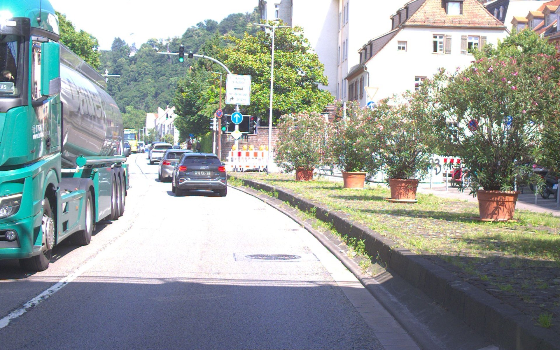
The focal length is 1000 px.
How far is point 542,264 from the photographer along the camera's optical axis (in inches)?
432

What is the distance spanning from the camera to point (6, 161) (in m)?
12.1

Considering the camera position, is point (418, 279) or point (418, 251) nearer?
point (418, 279)

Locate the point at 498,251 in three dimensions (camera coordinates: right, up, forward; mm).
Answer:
(2722, -989, 12359)

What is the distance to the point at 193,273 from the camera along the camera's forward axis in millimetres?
13287

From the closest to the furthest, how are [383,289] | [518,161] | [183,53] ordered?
[383,289], [518,161], [183,53]

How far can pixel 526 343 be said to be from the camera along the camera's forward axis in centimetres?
656

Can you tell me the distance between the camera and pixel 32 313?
9.83 m

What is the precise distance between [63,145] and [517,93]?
31.1 ft

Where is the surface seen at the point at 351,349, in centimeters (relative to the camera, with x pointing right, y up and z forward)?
(58, -141, 800)

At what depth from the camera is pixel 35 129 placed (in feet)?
40.0

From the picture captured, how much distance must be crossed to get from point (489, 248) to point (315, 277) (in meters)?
2.26

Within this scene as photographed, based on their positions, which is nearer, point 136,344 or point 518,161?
point 136,344

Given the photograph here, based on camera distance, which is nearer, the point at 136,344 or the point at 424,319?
the point at 136,344

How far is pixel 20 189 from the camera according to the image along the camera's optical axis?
1219 cm

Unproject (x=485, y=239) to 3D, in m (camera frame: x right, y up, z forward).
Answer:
(2.98, -0.96, 14.38)

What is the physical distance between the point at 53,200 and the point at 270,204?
16.9 meters

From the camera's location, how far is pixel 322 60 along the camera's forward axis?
73.5 m

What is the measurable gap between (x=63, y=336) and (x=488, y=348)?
3.57 metres

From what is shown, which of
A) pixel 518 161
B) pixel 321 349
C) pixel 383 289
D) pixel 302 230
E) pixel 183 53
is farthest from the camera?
pixel 183 53

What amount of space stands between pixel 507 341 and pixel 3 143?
7233 millimetres

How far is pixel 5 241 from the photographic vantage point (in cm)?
1260

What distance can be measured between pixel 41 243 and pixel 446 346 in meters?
6.12
